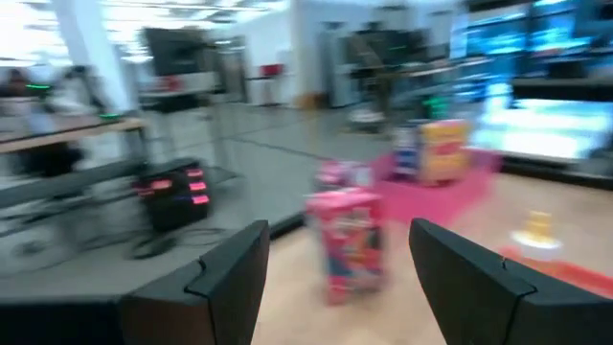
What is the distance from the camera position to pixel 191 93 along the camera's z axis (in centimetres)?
270.2

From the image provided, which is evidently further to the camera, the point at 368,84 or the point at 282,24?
the point at 282,24

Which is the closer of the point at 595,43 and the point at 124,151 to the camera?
the point at 595,43

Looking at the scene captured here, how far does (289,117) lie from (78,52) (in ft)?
11.884

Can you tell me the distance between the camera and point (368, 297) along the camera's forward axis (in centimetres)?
36.1

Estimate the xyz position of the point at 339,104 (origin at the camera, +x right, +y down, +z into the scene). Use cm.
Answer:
(58.4, -135.2, 592.5)

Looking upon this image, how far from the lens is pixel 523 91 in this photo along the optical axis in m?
1.053

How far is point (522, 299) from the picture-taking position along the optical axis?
5.7 cm

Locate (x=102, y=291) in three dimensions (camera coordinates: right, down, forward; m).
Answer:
(-1.176, 0.662, 1.752)

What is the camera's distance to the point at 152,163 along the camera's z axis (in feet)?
8.221

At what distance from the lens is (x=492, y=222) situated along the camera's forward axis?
1.599 ft

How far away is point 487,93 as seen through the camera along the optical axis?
4.298 m

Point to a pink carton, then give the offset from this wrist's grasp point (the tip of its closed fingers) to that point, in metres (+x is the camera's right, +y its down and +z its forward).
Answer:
(350,239), offset (0.035, 0.050, 0.227)

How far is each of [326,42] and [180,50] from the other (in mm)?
3526

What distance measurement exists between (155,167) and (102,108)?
0.639 meters

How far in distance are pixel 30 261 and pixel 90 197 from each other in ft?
1.837

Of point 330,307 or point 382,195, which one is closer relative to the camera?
point 330,307

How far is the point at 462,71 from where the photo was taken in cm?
440.0
